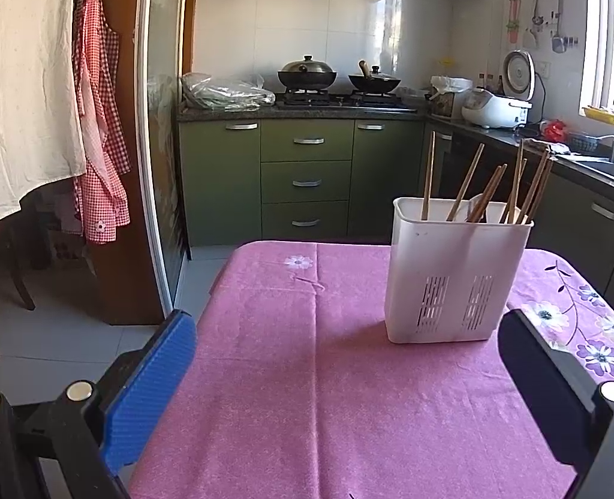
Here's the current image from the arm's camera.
<question>What's the depth of the spot at pixel (87, 116) in this frame?</question>
<answer>936 mm</answer>
<question>Is the spot at pixel (376, 227) farther from the camera than the spot at pixel (205, 461), or is it the other way around?</question>
<answer>the spot at pixel (376, 227)</answer>
<question>Depth check: is the spot at pixel (415, 234) in front of the spot at pixel (544, 105) from the camera's point of view? (yes/no)</question>
<answer>yes</answer>
<question>Distance of the spot at pixel (104, 250) from the lens?</question>
<answer>1257 mm</answer>
